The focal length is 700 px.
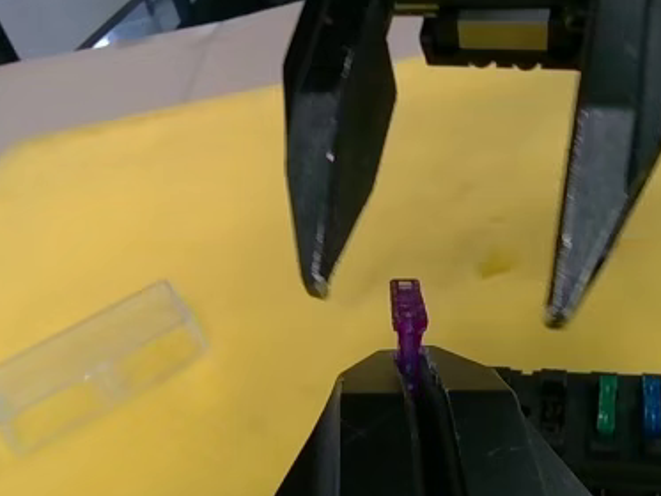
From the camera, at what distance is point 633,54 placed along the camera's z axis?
109 millimetres

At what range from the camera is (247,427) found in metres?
0.258

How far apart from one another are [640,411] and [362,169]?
0.118m

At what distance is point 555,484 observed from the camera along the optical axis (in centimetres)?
6.4

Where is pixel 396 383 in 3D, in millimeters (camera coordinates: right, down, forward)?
(8, 16, 80)

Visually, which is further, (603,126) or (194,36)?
(194,36)

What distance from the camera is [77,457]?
264 mm

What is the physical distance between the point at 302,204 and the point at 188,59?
0.521m

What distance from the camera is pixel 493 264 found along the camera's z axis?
0.936 feet

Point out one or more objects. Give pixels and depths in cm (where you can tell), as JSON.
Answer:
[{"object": "clear cover", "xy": [91, 364]}, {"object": "small purple fuse", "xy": [406, 321], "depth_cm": 10.0}]

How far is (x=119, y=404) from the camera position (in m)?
0.280

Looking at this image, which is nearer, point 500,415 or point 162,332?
point 500,415

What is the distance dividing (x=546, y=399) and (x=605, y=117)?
0.121 m

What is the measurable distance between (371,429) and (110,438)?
0.224 meters

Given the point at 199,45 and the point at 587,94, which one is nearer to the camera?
the point at 587,94

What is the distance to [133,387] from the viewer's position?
0.932 ft

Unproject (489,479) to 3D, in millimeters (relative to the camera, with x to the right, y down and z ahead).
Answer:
(15, 22, 64)

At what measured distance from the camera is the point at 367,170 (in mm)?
142
